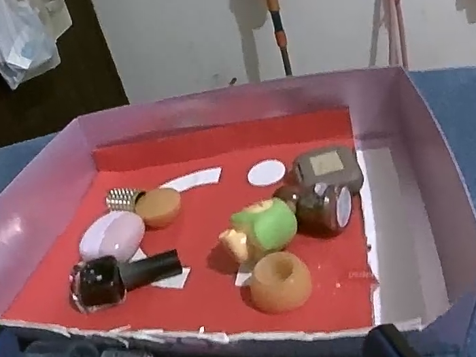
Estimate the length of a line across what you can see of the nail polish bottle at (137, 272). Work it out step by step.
Real size ≈ 7.6 cm
Endpoints: (70, 292), (178, 260)
Size in the image = √((178 − 70)² + (292 − 260)²) = 113 px
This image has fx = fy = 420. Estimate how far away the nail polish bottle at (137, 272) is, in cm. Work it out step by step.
Distance = focal length × real size ÷ size in the image = 420 × 7.6 ÷ 113 = 28.2 cm
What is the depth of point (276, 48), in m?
1.343
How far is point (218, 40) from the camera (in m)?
1.394
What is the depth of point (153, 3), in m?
1.371
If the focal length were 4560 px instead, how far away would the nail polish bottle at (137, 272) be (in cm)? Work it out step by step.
Distance = focal length × real size ÷ size in the image = 4560 × 7.6 ÷ 113 = 306.7 cm
